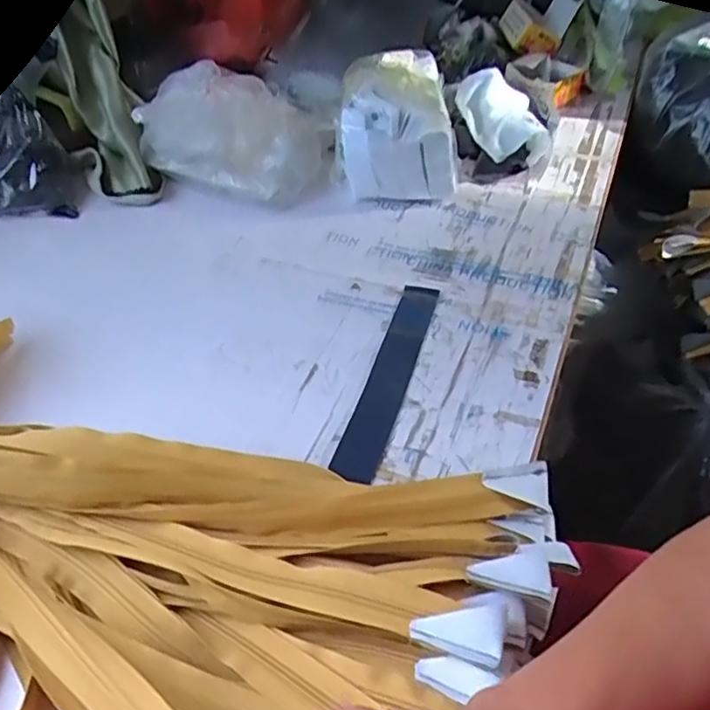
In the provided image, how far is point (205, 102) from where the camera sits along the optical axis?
0.751 meters

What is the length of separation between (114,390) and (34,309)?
0.178 metres

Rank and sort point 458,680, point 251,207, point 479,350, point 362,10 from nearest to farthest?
1. point 458,680
2. point 479,350
3. point 251,207
4. point 362,10

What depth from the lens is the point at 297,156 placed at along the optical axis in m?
0.765

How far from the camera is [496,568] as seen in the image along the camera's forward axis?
0.383 m

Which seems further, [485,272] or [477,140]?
[477,140]

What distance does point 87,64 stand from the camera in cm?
84.1

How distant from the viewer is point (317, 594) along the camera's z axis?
39.2cm

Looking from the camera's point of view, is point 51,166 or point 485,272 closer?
point 485,272

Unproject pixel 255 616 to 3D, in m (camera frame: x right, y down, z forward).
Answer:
(-0.064, 0.169, 0.410)

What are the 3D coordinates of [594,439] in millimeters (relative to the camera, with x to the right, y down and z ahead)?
(318, 113, 849)

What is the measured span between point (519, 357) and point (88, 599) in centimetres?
40.9

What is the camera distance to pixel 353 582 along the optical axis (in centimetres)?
39.6

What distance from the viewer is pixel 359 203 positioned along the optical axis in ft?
2.458

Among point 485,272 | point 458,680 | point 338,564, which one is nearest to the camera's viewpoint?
point 458,680

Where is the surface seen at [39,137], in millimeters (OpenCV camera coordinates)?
(-406, -280, 820)

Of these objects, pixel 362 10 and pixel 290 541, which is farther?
pixel 362 10

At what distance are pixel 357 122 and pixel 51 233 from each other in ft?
1.330

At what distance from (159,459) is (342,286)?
27.9 centimetres

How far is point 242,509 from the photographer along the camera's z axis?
18.63 inches

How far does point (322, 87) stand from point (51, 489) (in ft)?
2.181

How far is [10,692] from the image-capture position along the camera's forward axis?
0.426 metres

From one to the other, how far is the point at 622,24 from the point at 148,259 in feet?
2.298
